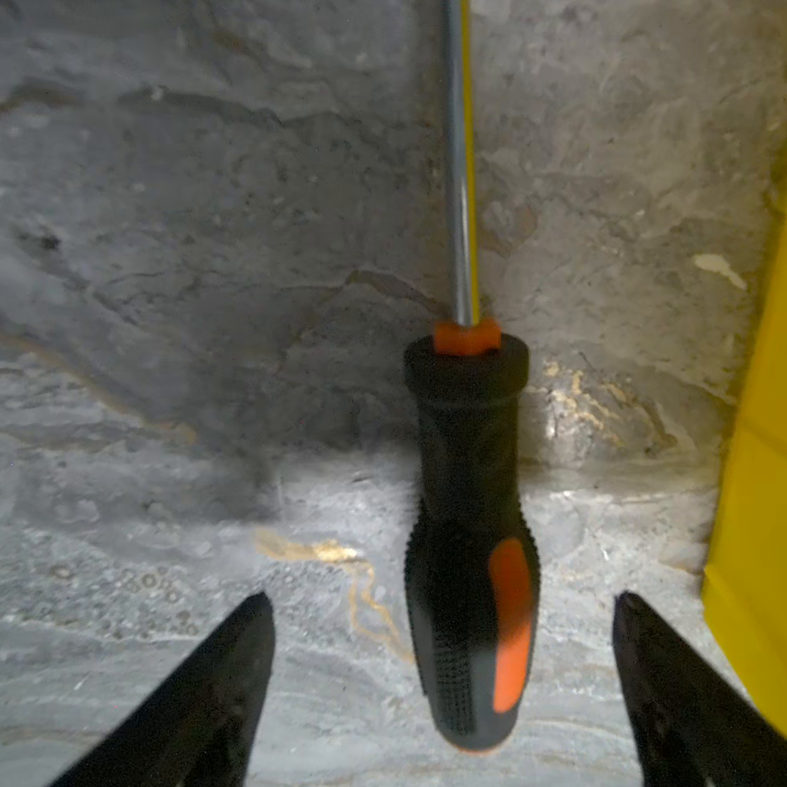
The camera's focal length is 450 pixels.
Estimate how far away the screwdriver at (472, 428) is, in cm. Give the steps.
True size ≈ 12.5 cm
Opposite edges: (472, 121), (472, 751)
Size in pixels = 751 - 121 = 630 px
Depth = focal length × true size / size in pixels = 450 × 12.5 / 630 = 8.9 cm
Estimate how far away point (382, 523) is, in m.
0.114
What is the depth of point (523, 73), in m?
0.081
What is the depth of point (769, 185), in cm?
9.0
